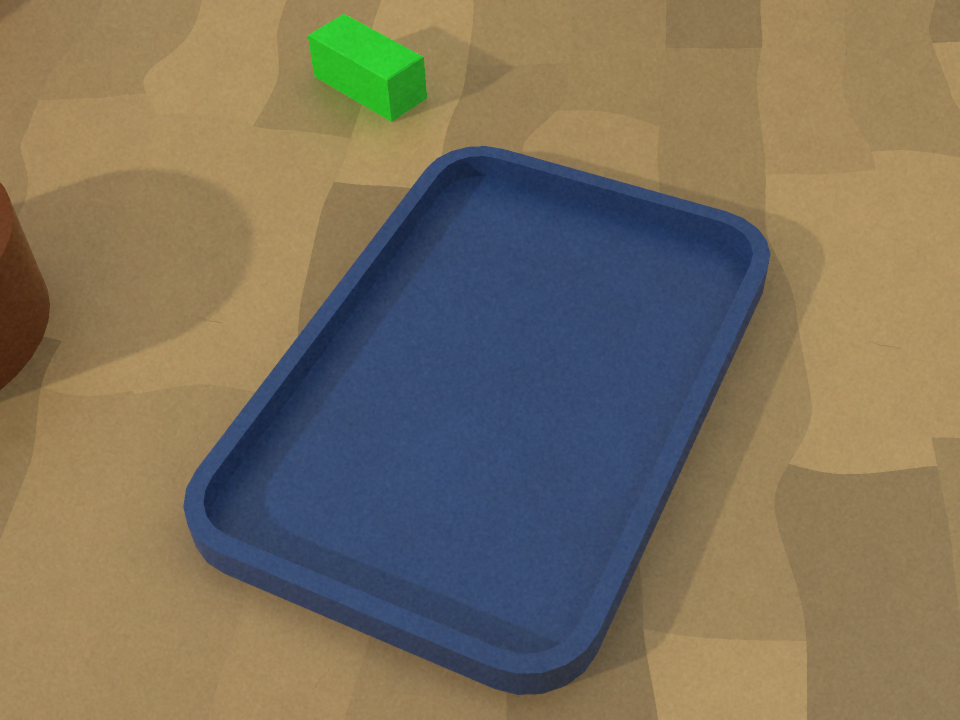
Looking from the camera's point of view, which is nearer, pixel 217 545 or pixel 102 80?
pixel 217 545

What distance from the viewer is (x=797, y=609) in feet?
1.342

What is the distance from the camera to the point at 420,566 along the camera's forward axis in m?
0.421

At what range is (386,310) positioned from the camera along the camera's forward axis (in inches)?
19.67

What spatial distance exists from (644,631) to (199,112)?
1.093ft

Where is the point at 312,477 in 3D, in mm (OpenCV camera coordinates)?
(-60, 42, 447)

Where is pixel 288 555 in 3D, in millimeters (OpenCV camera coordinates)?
(-65, 66, 426)

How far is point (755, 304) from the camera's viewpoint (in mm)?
493

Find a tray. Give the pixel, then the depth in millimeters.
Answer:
(486, 416), 462 millimeters

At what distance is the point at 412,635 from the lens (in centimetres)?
39.3

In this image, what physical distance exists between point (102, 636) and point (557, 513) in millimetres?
156

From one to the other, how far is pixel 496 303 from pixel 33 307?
181 mm

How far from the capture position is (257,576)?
414 millimetres

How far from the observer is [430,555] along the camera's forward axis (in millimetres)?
424

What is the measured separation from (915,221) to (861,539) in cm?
16.5

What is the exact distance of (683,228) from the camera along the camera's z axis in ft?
1.714

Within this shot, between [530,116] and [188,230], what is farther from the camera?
[530,116]

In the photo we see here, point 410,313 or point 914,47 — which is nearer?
point 410,313
